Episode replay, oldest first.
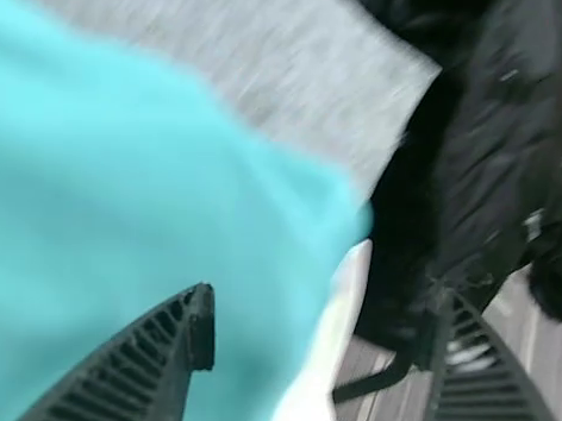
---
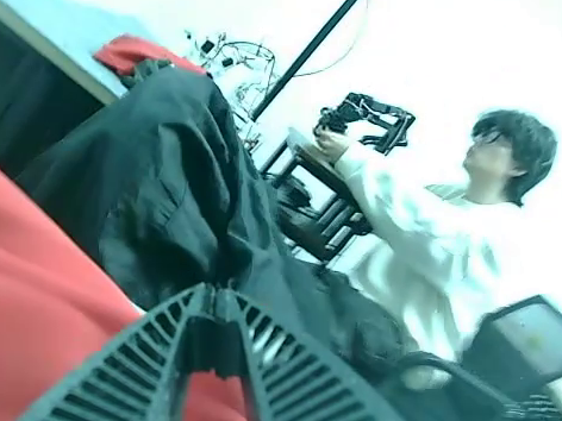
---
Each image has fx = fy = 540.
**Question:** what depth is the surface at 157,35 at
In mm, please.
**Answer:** 1582mm

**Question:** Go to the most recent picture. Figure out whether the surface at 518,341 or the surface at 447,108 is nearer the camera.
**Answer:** the surface at 518,341

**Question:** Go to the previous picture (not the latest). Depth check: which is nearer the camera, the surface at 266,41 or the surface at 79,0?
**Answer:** the surface at 79,0

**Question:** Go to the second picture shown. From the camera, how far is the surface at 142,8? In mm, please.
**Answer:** 1487mm

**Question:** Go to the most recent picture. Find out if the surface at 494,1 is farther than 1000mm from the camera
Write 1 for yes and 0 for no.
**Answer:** 1

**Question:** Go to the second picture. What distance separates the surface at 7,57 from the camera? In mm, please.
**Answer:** 997mm

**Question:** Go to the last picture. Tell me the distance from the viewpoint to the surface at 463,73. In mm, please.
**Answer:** 1912mm

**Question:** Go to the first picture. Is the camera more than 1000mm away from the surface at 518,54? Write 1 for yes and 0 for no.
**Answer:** 0

